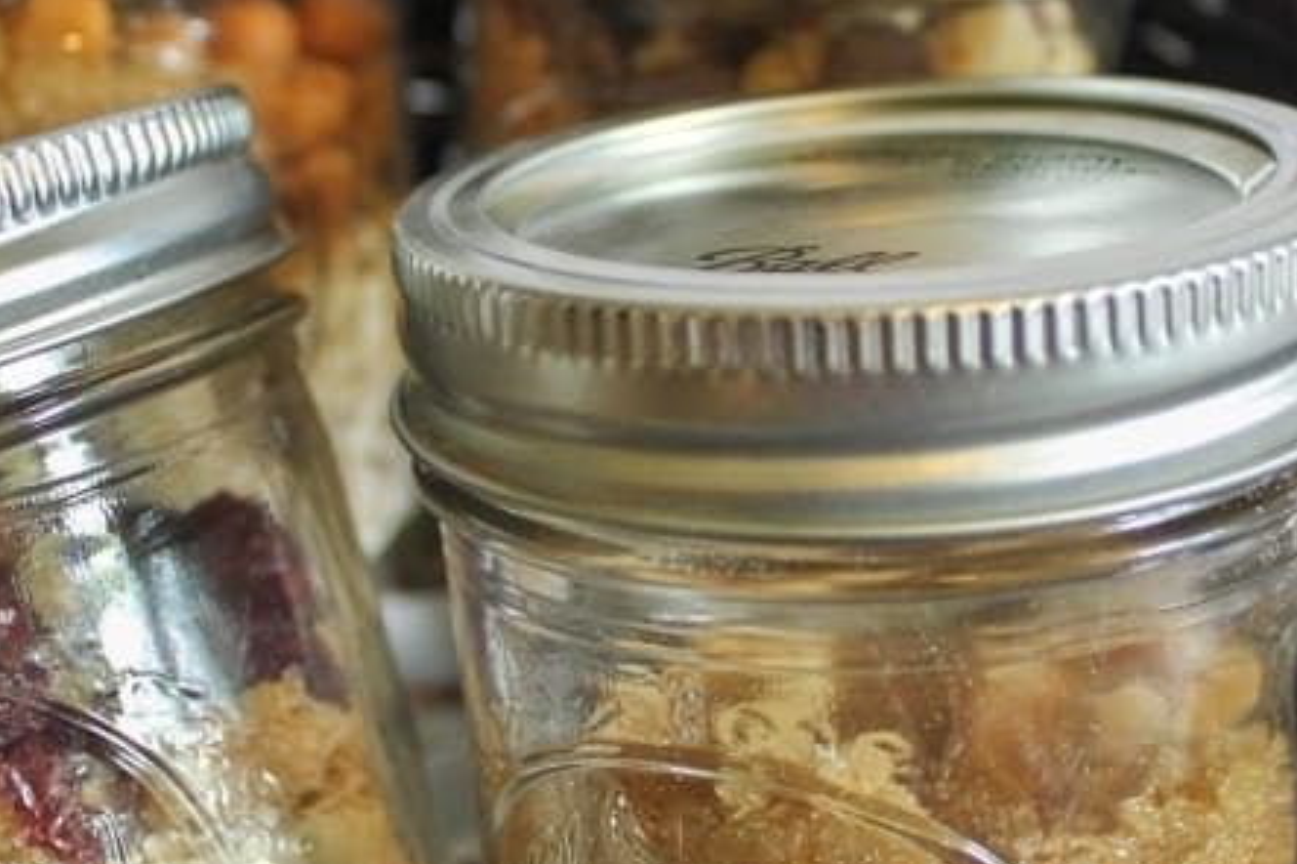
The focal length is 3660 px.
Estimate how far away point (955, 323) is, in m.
0.253
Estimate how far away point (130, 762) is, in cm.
28.4
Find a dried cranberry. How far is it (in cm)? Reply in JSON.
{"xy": [264, 590], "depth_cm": 29.8}
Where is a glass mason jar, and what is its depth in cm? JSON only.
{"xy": [900, 678], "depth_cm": 26.5}
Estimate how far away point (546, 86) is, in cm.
35.7
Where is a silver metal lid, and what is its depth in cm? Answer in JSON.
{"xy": [888, 306], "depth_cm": 25.4}
